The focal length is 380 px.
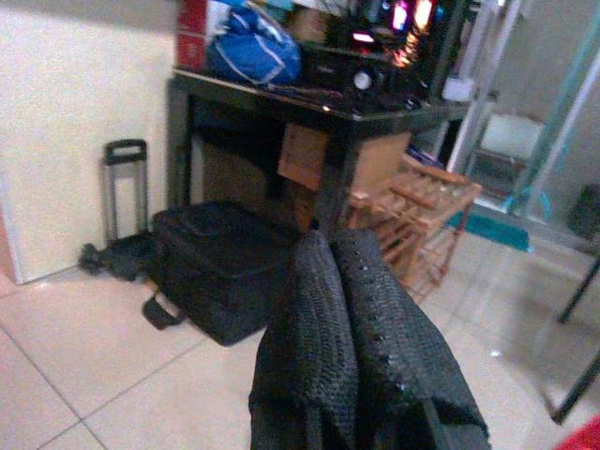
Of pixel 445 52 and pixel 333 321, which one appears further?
pixel 445 52

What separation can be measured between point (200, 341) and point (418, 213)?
68.3cm

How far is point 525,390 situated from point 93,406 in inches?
44.16

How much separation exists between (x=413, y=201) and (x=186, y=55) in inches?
33.48

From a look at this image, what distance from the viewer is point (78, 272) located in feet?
3.888

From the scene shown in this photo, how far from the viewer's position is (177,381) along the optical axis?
35.88 inches

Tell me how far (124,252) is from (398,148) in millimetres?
979

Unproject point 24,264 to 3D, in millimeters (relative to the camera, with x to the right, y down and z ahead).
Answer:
(-801, 122, 1086)

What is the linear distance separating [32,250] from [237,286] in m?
0.637

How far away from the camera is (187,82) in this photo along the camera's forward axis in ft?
3.967

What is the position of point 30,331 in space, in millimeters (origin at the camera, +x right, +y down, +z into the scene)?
(-696, 279, 963)

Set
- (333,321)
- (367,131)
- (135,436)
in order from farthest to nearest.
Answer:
(367,131) > (135,436) > (333,321)

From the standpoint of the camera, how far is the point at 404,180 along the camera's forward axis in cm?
125.9

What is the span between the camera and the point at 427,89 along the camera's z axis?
51.95 inches

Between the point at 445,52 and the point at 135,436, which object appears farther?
the point at 445,52

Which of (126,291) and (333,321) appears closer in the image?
(333,321)

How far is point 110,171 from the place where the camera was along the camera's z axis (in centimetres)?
116.3

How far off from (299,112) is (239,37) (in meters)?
0.303

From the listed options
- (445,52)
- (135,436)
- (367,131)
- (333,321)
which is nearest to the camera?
(333,321)

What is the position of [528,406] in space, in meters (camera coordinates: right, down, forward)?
(0.615, 0.500, 1.018)

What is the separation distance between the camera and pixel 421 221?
96.2 centimetres

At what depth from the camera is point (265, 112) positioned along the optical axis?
107.9 cm

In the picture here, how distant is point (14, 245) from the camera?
1049mm
